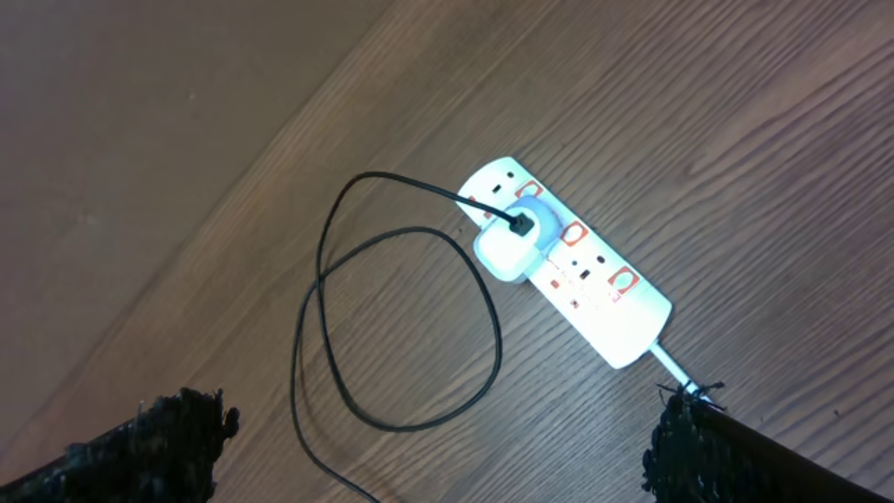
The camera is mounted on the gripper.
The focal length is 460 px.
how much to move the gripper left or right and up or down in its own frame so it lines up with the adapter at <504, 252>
4.7cm right / 8.0cm down
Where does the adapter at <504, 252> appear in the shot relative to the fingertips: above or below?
above
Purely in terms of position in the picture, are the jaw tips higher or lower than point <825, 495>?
higher
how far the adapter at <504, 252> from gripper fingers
27.2cm
